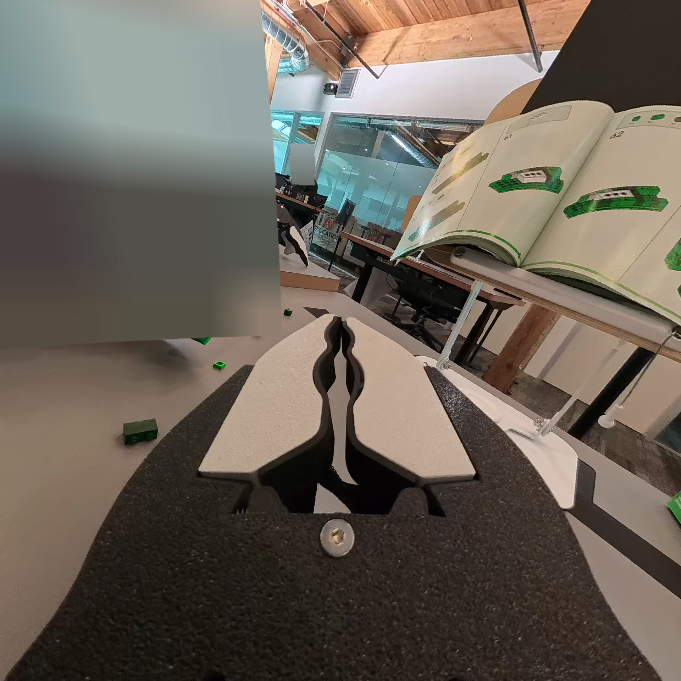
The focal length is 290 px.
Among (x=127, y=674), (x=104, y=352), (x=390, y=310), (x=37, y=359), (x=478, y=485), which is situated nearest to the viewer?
(x=127, y=674)

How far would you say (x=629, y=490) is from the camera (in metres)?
0.32

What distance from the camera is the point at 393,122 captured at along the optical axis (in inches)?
173.10

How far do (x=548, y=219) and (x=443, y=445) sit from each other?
31.8cm

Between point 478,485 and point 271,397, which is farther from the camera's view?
point 271,397

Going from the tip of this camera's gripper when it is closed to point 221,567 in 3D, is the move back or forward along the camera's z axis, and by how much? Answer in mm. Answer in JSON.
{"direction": "back", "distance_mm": 98}

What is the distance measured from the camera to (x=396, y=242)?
461.7 centimetres

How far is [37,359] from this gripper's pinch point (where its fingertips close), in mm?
220

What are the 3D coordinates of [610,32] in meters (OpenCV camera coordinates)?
(0.281, -0.320, 0.297)

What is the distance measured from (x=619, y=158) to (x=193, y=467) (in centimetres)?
39.6

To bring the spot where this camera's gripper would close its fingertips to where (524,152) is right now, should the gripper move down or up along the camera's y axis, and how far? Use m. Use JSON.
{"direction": "up", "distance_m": 0.178}

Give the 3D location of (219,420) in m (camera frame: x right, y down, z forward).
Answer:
(-0.032, 0.021, 0.075)

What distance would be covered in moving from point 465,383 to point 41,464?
43.0cm

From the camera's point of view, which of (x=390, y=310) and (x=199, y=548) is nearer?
(x=199, y=548)

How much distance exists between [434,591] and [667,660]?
0.25m

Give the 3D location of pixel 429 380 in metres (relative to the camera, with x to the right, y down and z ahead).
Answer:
(0.028, 0.012, 0.090)

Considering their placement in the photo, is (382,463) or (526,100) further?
(526,100)

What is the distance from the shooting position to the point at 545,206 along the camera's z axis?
0.896 ft

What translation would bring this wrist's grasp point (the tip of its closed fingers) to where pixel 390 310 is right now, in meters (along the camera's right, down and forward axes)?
(0.643, -0.370, 3.517)

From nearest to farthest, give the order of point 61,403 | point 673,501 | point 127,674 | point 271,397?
1. point 127,674
2. point 271,397
3. point 61,403
4. point 673,501

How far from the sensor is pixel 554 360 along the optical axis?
10.195 feet

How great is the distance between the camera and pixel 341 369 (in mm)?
339

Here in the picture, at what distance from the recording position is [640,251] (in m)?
0.23

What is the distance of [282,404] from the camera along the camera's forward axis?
0.08 metres

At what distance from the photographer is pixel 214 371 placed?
0.25m

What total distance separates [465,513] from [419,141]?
5.18 metres

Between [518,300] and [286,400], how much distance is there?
2.05m
